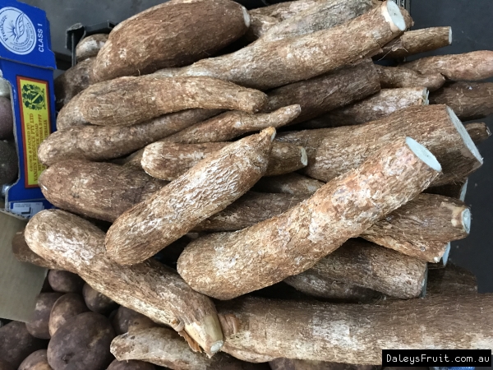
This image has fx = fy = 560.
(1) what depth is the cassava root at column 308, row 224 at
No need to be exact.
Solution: 54 centimetres.
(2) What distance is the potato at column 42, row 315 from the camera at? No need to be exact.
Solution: 82 centimetres.
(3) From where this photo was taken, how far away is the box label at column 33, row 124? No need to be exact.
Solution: 81 centimetres.
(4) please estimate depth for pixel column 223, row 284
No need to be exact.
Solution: 61 centimetres.
